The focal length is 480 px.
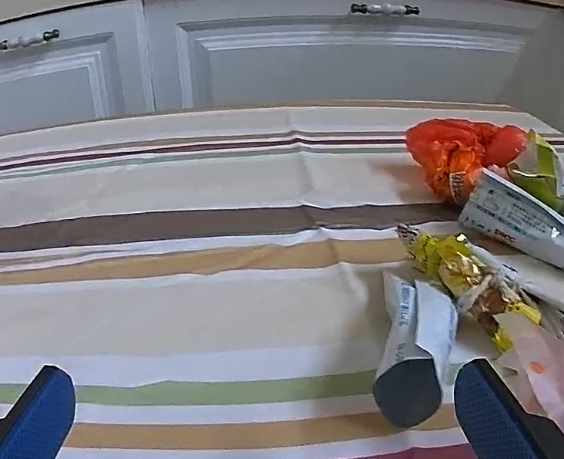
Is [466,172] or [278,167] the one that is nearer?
[466,172]

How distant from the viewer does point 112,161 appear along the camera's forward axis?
0.38 metres

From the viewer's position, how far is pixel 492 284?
19.6 cm

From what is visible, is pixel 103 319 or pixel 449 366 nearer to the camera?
pixel 449 366

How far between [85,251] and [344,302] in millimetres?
153

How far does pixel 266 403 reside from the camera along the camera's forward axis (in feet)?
0.57

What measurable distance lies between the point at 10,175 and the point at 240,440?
33.1 centimetres

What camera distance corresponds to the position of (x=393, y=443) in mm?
155

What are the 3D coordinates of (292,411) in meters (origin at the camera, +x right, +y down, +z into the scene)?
(0.004, 0.069, 0.169)

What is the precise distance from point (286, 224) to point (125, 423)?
0.16 metres

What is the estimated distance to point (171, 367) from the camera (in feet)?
0.62

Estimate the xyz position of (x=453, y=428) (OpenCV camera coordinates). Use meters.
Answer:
(0.065, 0.074, 0.158)

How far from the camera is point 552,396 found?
4.78 inches

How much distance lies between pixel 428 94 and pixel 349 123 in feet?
1.47

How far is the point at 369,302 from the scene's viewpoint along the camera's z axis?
22.3 centimetres

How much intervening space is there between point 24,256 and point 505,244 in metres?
0.29

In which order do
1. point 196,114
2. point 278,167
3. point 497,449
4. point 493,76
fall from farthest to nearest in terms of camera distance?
1. point 493,76
2. point 196,114
3. point 278,167
4. point 497,449

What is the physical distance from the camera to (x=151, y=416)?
166mm

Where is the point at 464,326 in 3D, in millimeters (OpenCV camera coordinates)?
(85, 45, 205)

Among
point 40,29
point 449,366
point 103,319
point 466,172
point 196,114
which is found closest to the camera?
point 449,366

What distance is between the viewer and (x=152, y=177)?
0.35 meters

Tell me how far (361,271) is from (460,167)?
10.0cm

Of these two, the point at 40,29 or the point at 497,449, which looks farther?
the point at 40,29
